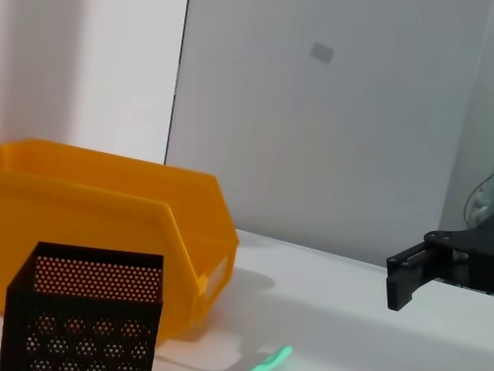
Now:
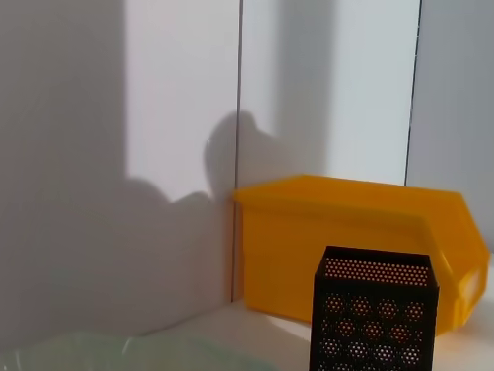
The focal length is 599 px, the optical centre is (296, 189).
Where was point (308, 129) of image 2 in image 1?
[46, 86]
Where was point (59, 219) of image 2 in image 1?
out of view
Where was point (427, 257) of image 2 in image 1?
[161, 258]
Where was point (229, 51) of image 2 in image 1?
out of view
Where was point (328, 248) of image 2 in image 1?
[41, 244]
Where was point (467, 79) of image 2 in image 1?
[237, 52]
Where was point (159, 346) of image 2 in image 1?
out of view
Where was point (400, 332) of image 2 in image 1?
[116, 349]
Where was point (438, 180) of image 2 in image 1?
[200, 153]
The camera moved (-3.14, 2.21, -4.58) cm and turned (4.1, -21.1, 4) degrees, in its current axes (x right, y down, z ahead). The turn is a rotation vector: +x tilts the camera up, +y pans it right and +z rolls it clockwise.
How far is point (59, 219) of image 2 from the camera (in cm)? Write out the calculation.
Same point in image 1: out of view, so can't triangulate
Depth: about 42.8 cm
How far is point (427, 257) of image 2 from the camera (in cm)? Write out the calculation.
Same point in image 1: (161, 258)
Lens distortion: small
Without the rotation = (161, 258) rotated by (-4.1, 21.1, -4) degrees = (391, 303)
Disparity in y = 303 - 257 = 46 px
Pixels from centre = 303 - 189 = 114 px
Depth = (focal length * move down - pixels from centre * move ahead) / disparity = (599 * 2.21 - 114 * (-4.58)) / 46 = (1323.79 - (-522.12)) / 46 = 1845.91 / 46 = 40.1 cm
